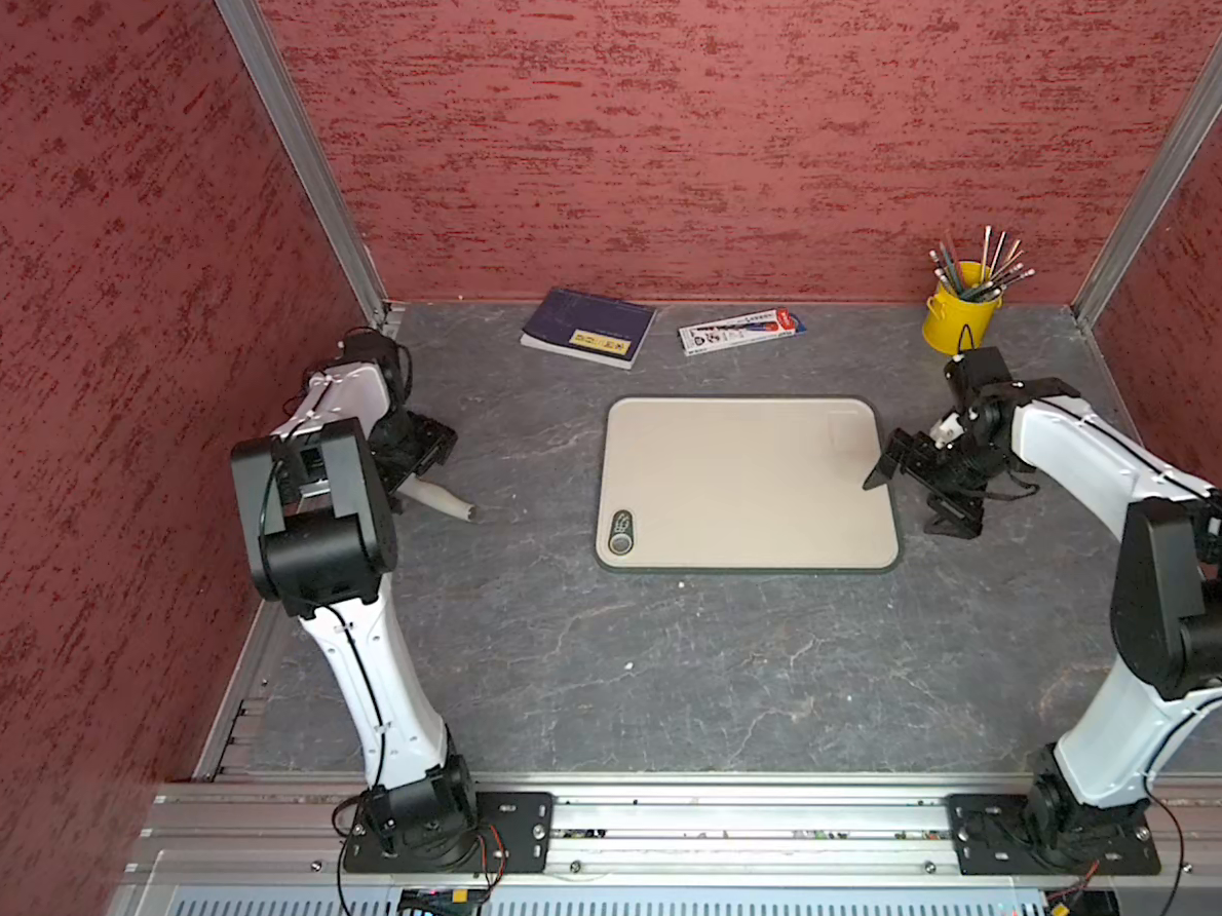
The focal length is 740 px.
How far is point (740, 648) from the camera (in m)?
0.879
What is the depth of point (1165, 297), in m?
1.078
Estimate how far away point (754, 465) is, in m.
1.028
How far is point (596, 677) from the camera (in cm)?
85.6
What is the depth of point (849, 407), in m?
1.104
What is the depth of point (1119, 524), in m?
0.551
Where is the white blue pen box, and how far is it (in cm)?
(759, 326), 119.2 cm
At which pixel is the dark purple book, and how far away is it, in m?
(595, 329), 1.185 m
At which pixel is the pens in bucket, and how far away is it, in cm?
(1001, 263), 110.5 cm
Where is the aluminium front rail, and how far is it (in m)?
(675, 831), 0.770 m
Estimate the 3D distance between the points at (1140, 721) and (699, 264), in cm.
84.9
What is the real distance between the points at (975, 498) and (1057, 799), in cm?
30.0
